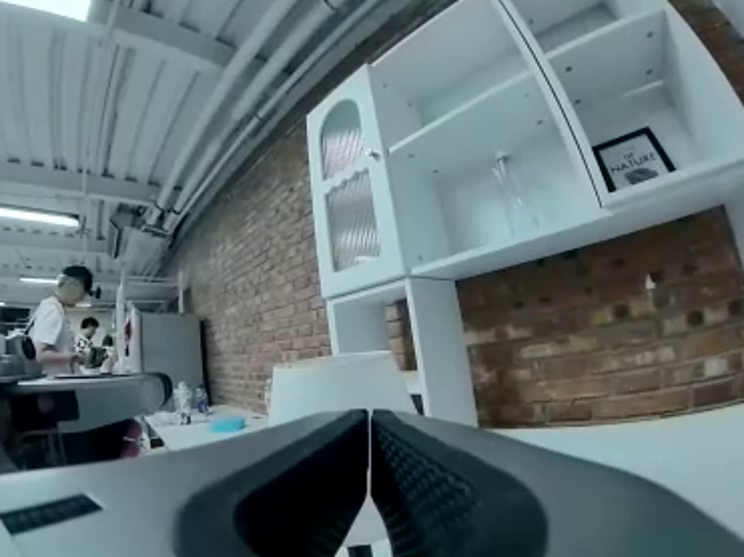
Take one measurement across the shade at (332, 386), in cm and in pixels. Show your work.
True size: about 14.3 cm
Opposite edges: (271, 392), (403, 380)
Apparent size = sqrt((403 - 271)^2 + (392 - 380)^2) = 133 px
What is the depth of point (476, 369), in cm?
85.7
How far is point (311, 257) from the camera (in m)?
1.442
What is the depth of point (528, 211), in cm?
63.7
